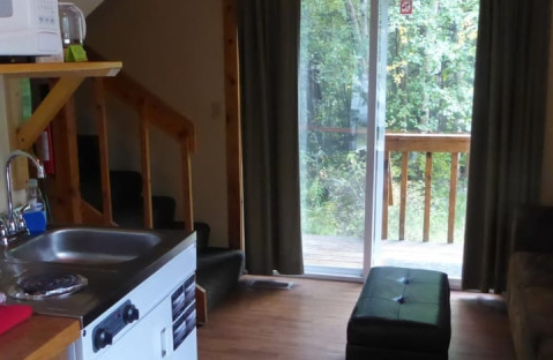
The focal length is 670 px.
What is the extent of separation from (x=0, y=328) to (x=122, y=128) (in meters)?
3.39

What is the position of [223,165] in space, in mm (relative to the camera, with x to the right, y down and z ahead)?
(-364, -97, 4559)

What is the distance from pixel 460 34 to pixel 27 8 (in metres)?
3.06

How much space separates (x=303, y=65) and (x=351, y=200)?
94 centimetres

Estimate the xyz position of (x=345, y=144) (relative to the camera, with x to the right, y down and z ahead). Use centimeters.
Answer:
(45, -23, 443)

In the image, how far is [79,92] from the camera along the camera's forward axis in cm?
465

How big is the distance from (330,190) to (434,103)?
2.83 ft

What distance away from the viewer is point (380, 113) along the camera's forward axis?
14.3 feet

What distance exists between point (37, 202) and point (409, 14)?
276 centimetres

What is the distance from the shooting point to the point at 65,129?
3.26 m

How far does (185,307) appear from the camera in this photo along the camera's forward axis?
213cm

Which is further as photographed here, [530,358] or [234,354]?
[234,354]

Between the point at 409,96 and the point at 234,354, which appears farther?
the point at 409,96

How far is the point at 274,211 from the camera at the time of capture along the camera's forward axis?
4.45 m

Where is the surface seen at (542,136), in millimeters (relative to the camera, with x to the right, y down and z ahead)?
(1533, -246, 4020)

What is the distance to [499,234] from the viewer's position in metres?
4.13

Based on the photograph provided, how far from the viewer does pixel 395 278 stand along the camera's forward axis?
10.9 ft

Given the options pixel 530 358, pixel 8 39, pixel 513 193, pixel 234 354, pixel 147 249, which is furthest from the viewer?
pixel 513 193

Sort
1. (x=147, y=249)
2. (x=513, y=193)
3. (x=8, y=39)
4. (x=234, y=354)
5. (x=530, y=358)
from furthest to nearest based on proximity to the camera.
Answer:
(x=513, y=193)
(x=234, y=354)
(x=530, y=358)
(x=147, y=249)
(x=8, y=39)

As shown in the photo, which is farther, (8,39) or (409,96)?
(409,96)

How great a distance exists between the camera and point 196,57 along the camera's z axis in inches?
177

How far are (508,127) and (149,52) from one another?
236cm

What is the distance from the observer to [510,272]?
12.2 ft
